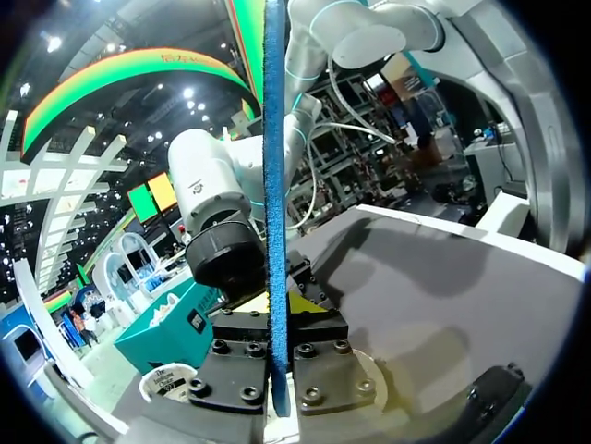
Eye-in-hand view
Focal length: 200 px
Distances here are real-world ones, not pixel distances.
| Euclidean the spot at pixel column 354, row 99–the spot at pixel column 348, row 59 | 2.41 meters |
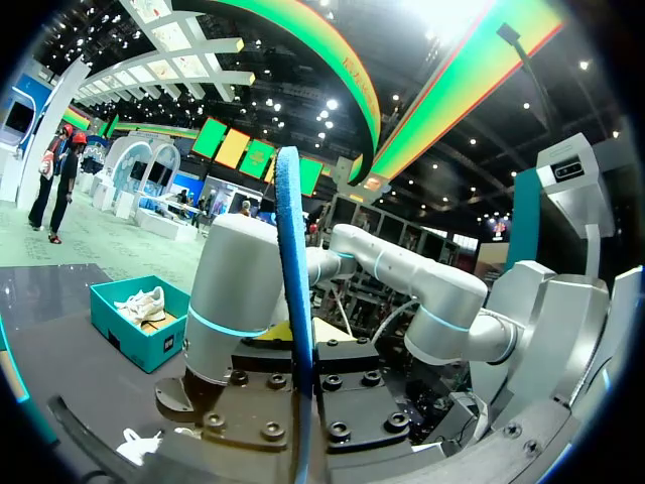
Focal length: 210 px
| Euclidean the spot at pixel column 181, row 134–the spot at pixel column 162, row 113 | 1.80 meters |
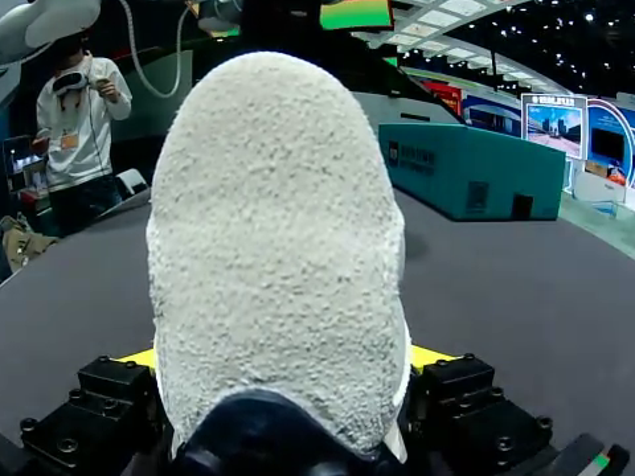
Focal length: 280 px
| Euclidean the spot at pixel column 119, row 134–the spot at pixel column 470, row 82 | 6.75 meters |
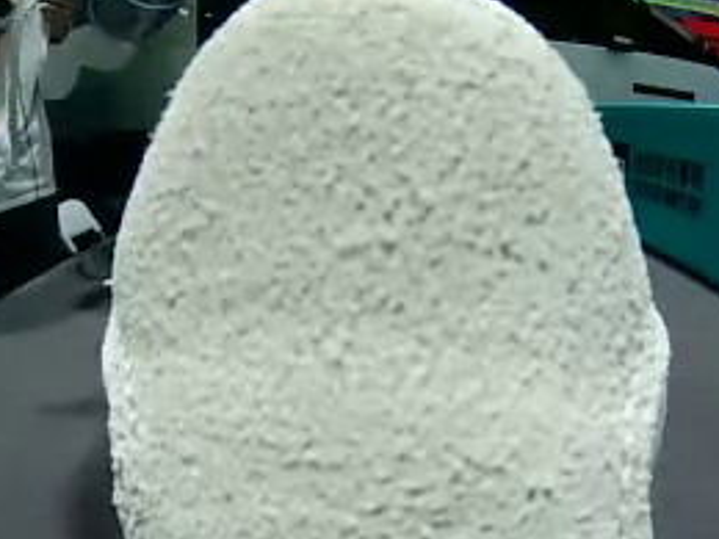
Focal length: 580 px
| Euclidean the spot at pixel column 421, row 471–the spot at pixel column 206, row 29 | 2.87 meters |
